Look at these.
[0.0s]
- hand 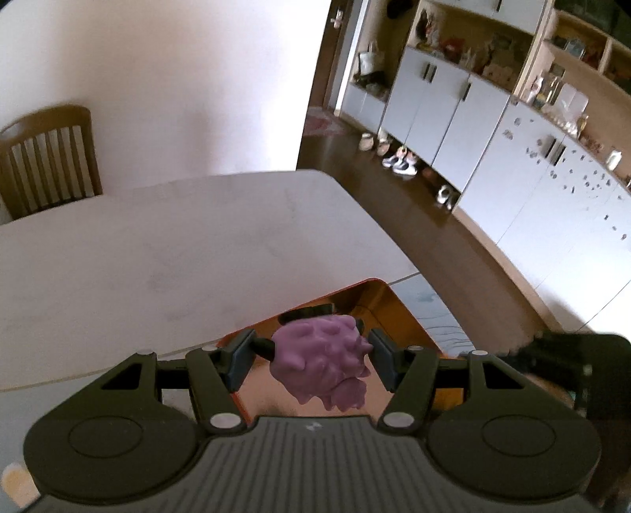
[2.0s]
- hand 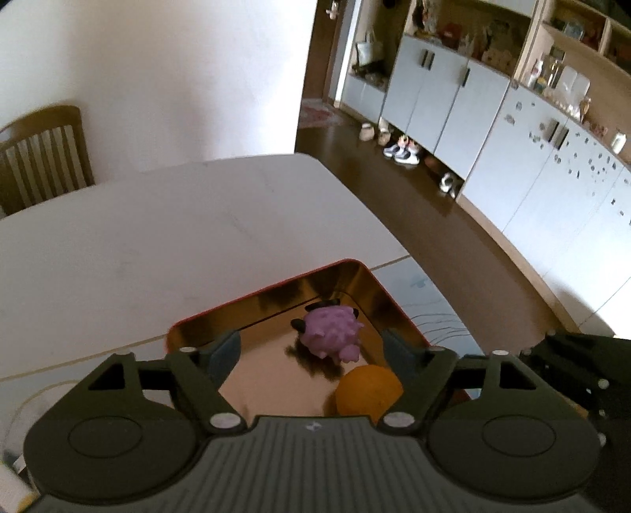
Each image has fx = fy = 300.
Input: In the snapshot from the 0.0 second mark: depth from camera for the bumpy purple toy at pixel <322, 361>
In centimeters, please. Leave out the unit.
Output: 13.0
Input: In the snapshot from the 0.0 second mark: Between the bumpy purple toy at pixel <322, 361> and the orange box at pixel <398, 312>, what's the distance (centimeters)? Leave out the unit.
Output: 17.5
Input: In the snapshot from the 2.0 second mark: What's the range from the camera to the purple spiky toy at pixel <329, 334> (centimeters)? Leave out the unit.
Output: 23.0
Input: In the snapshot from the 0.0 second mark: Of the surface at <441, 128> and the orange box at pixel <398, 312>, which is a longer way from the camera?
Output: surface at <441, 128>
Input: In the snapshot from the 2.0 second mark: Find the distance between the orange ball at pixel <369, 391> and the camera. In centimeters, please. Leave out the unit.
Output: 19.8
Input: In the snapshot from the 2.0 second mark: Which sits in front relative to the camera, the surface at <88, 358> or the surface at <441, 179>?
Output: surface at <88, 358>
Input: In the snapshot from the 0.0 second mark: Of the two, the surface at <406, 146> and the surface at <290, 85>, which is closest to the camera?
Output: surface at <290, 85>
